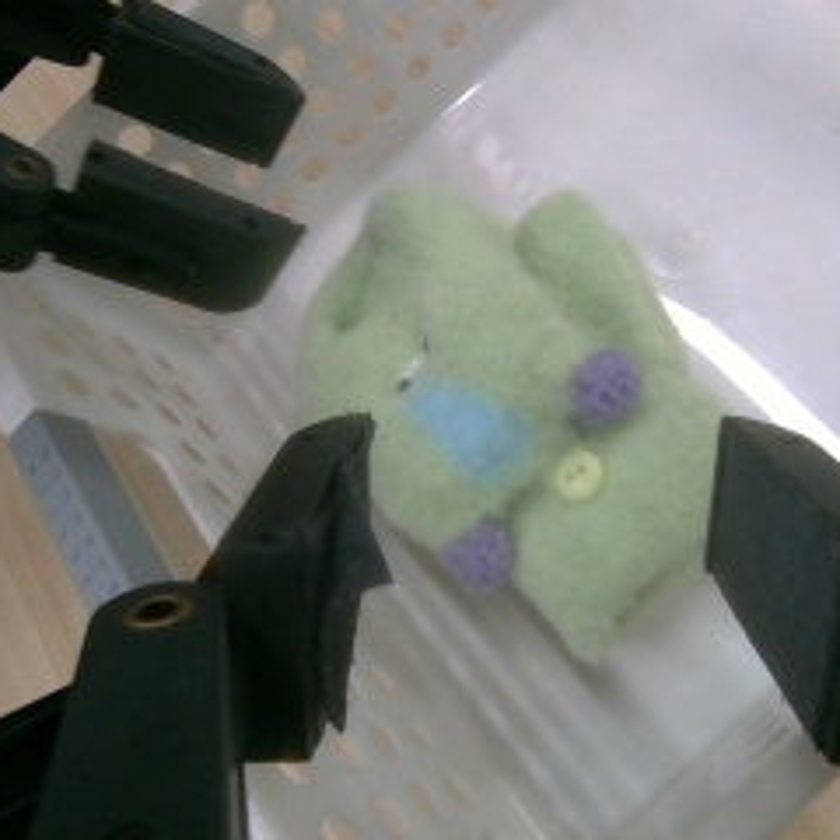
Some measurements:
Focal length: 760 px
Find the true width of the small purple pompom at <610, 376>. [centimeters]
around 1.4 centimeters
